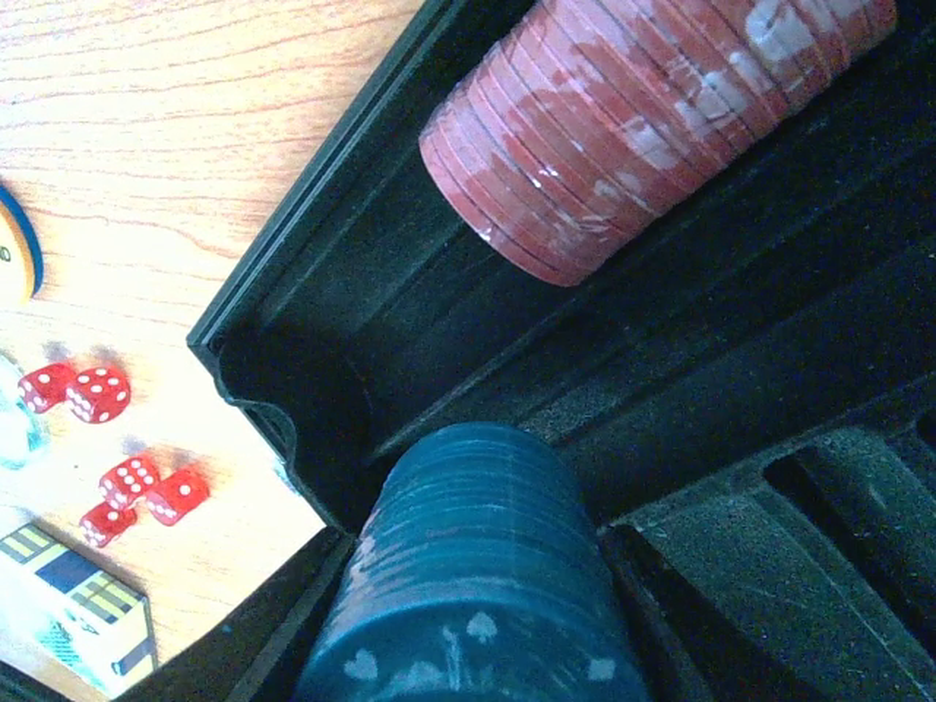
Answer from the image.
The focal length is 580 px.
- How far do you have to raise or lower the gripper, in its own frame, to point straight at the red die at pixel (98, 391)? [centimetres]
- down by 3.5 centimeters
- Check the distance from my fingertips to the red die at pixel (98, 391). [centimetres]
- 18.5 centimeters
